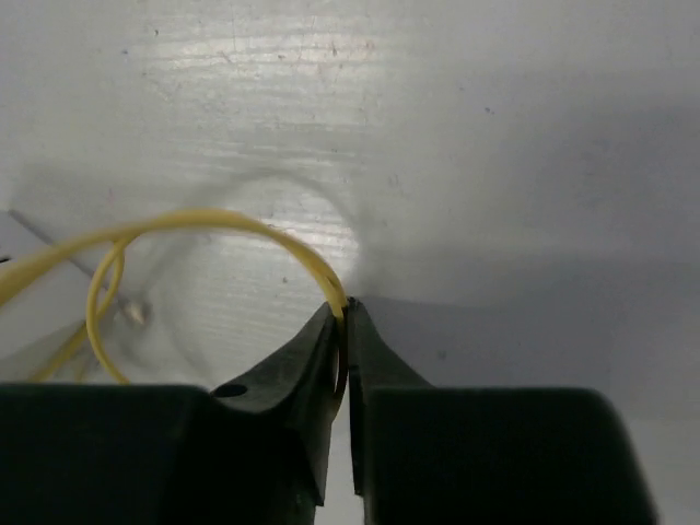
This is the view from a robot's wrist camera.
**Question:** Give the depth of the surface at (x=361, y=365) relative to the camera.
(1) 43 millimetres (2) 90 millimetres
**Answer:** 2

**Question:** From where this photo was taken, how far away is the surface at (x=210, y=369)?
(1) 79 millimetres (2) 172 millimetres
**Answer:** 2

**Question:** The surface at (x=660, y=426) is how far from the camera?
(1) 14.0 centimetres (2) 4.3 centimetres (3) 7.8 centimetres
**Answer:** 1

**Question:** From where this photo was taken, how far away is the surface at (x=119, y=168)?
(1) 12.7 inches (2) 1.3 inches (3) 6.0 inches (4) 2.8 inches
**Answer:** 3

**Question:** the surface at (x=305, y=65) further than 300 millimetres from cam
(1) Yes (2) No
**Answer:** 2

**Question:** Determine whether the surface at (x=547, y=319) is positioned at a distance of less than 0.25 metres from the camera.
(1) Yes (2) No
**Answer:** 1

